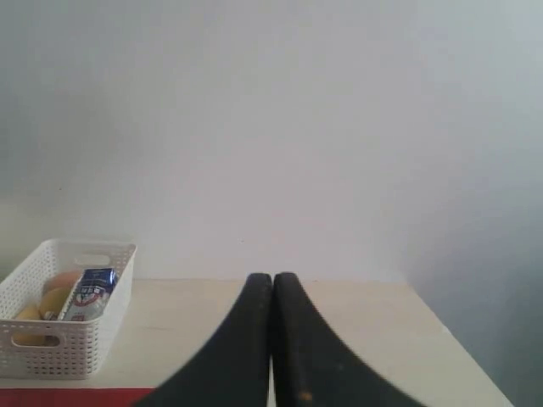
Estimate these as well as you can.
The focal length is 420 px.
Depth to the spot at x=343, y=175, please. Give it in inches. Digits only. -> 28.5
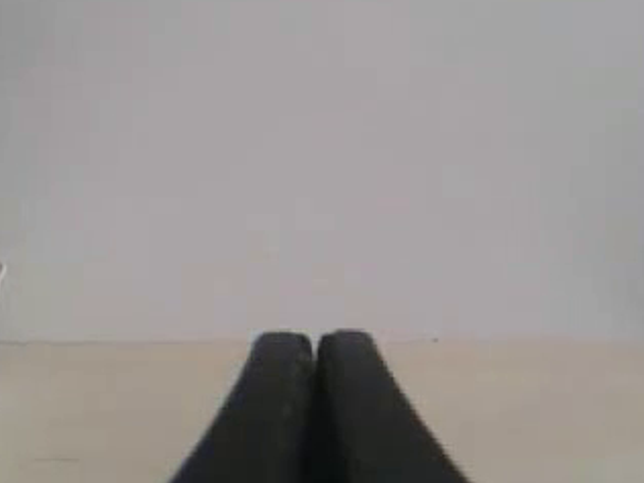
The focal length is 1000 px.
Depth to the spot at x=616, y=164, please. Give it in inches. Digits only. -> 29.8
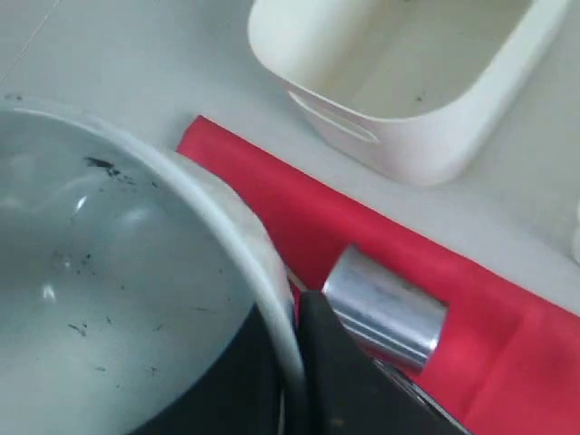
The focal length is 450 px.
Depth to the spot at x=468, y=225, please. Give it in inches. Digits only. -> 14.6
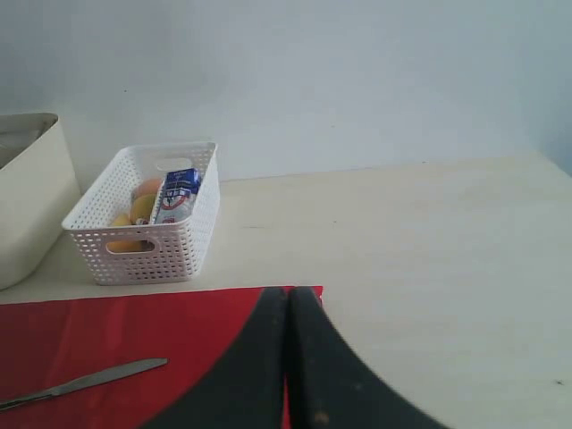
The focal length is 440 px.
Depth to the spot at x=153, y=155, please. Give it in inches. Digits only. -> 25.9
